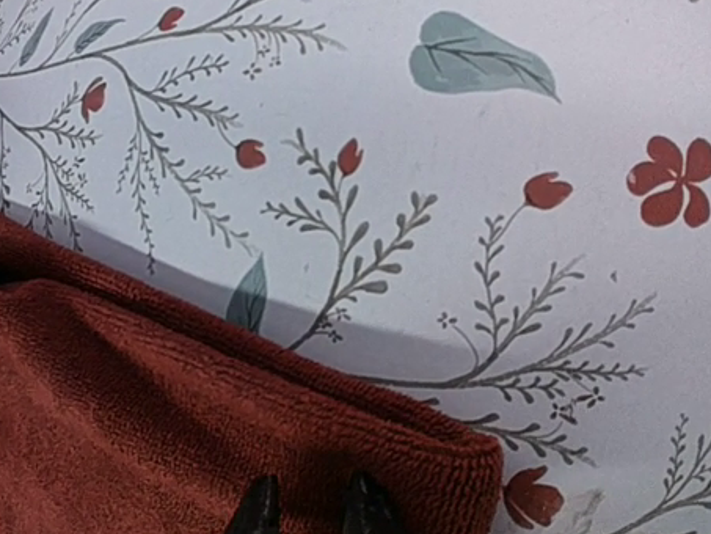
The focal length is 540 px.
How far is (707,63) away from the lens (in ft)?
0.253

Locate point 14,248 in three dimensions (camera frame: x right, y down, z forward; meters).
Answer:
(-0.118, -0.004, 0.159)

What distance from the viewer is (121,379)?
125mm

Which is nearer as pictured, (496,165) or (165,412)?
(496,165)

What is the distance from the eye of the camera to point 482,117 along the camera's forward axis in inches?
3.85

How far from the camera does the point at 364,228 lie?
10.8cm

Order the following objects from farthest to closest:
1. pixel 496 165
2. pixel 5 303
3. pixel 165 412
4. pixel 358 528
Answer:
pixel 5 303
pixel 165 412
pixel 496 165
pixel 358 528

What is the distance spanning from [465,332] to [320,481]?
0.132 ft

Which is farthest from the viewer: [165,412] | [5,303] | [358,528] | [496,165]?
[5,303]

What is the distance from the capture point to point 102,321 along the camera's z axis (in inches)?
5.12

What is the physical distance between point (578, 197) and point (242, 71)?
87mm

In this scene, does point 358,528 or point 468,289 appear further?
point 468,289

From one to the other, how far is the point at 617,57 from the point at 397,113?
0.150ft

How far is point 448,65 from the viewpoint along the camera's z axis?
0.101 metres

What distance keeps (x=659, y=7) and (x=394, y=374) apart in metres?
0.087

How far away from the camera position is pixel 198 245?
0.426ft

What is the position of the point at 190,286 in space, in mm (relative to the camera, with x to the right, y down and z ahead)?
(-41, 5, 130)

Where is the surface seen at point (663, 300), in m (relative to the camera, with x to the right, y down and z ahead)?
(0.052, 0.007, 0.080)

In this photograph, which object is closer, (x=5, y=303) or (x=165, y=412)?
(x=165, y=412)

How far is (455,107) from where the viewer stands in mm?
100

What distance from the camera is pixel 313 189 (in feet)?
0.377

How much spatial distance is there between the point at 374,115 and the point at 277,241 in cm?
3.5

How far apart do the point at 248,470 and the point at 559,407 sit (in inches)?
2.56
